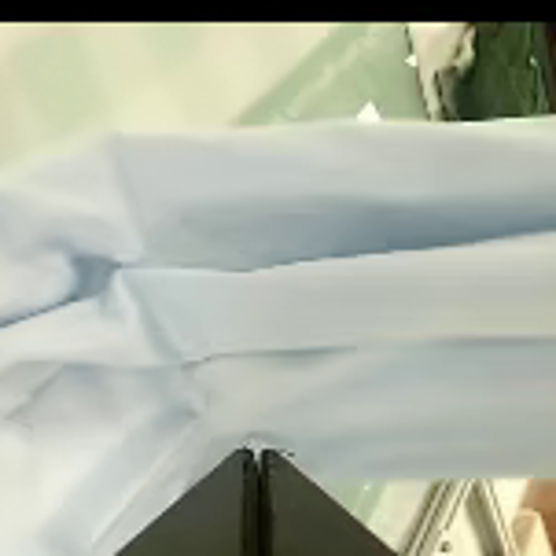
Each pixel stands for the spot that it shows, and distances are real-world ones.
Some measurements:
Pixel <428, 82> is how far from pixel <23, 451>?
It's about 416 mm.
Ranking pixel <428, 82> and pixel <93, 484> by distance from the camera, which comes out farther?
The farther one is pixel <428, 82>.
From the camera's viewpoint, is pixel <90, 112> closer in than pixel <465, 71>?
Yes.
